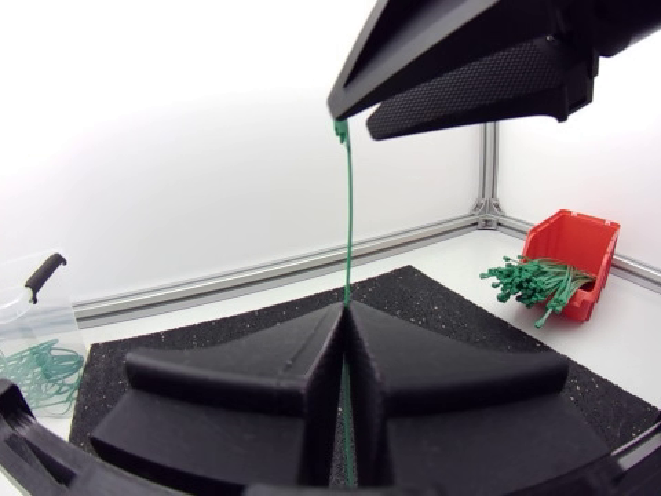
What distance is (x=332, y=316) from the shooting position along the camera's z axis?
89mm

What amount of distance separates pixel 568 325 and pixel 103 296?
2.654ft

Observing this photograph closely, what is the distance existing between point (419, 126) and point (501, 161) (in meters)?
0.790

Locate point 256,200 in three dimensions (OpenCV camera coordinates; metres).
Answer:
(-0.139, -0.088, 0.569)

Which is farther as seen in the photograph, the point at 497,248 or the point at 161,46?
the point at 497,248

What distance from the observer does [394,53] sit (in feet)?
0.242

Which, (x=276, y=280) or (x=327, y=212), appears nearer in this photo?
(x=276, y=280)

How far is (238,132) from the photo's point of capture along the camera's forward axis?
0.513 m

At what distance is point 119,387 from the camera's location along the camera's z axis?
309 millimetres

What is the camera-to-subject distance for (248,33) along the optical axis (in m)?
0.451

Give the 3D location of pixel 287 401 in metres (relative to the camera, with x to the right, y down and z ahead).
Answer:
(-0.006, 0.021, 0.039)

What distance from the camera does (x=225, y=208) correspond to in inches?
21.59

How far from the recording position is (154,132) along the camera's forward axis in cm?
44.8

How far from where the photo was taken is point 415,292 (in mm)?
508

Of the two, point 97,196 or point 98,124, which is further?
point 97,196

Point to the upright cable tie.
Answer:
[350,221]

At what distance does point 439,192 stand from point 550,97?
27.85 inches

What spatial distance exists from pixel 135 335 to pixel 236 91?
1.492 feet
